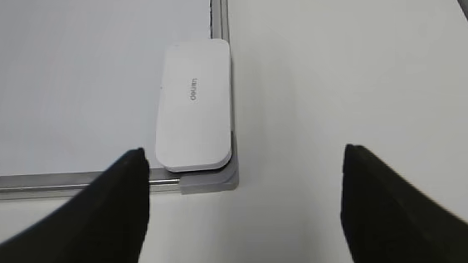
Prompt: Lateral shift needed to align the end effector with the eraser at pixel (x=194, y=105)?
A: right: 1.5 inches
B: left: 1.5 inches
Response: B

Prompt: What advance is still needed to bring the fingertips level with the eraser at pixel (x=194, y=105)?
A: 4.9 inches
B: 7.7 inches
Response: B

